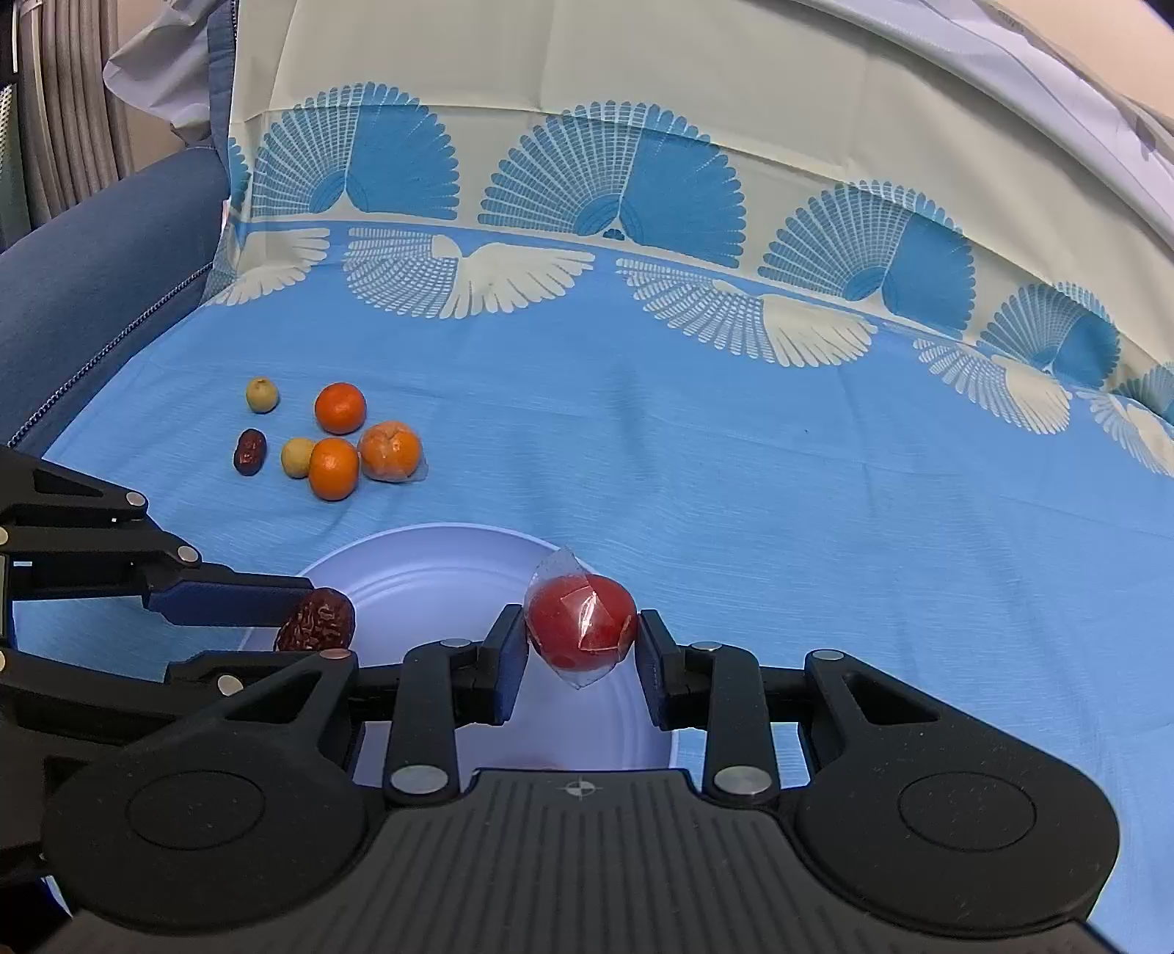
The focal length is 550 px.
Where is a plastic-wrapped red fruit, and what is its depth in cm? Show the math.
Position in the image: (580, 617)
Edges: (581, 573), (581, 672)
Size in pixels = 672 - 573 = 99 px
True size ≈ 2.7 cm
Distance = focal length · true size / size in pixels = 550 · 2.7 / 99 = 15.0 cm
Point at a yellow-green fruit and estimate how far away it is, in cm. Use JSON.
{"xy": [295, 455], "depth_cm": 31.8}
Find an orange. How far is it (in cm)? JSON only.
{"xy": [340, 409], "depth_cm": 34.8}
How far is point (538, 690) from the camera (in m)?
0.240
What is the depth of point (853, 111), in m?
0.415
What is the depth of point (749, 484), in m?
0.344
